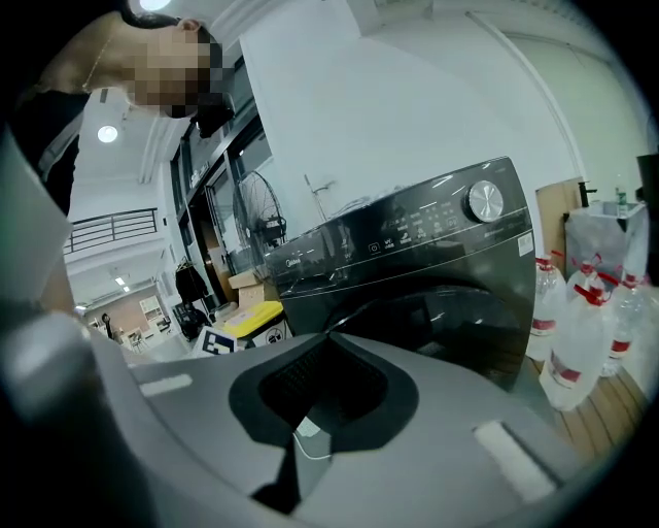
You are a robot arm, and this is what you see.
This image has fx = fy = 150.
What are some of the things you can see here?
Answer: Washing machine, fan, plastic bottles, person, gripper
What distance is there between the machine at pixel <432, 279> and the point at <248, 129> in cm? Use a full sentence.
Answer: The machine at pixel <432, 279> and the point at <248, 129> sit about 242 centimetres from each other.
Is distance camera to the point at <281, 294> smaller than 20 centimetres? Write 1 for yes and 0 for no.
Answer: 0
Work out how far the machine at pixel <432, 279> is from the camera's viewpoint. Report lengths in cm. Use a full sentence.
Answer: The machine at pixel <432, 279> has a depth from the camera of 24 centimetres.
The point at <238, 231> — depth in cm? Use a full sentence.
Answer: The point at <238, 231> has a depth from the camera of 192 centimetres.
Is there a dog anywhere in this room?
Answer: No, no dog is visible.
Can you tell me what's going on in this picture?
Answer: A gripper camera looks toward a dark front-loading washing machine in a bright white room, with a person leaning in at the upper left and large clear bottles with red handles on the right.
